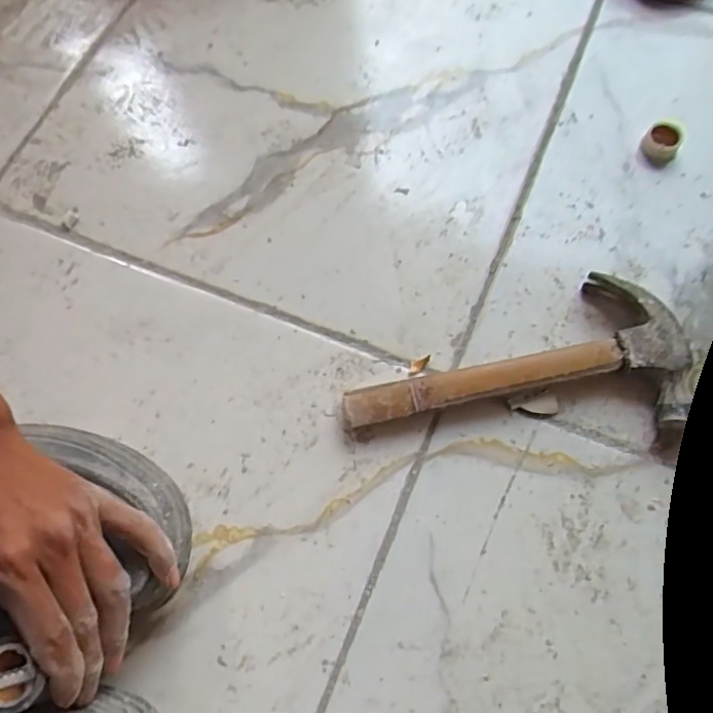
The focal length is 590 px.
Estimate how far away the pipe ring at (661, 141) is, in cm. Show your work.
Opposite edges: (661, 121), (661, 166)
Real size ≈ 3.4 cm
Size in the image = 166 − 121 = 45 px
Depth = focal length × real size / size in the image = 590 × 3.4 / 45 = 44.6 cm
